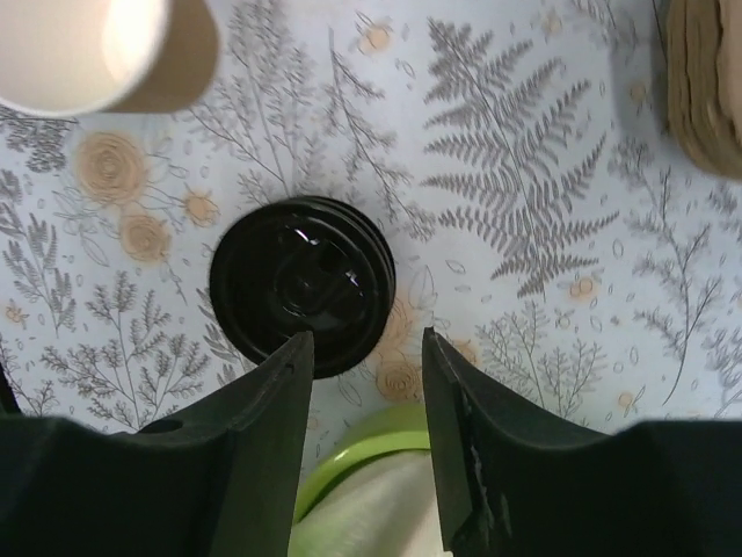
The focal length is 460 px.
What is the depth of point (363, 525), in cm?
18.1
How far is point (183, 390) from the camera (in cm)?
28.4
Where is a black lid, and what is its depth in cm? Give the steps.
Position in the image: (305, 263)
Opposite edges: (212, 260), (391, 305)
Size in the image = √((391 − 212)² + (305 − 260)²) = 185 px
Physical size ≈ 8.9 cm
Depth = focal length × physical size ÷ size in the image = 460 × 8.9 ÷ 185 = 22.1 cm
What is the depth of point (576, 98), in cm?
24.0
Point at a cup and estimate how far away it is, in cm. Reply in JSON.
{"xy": [75, 57], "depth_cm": 22.0}
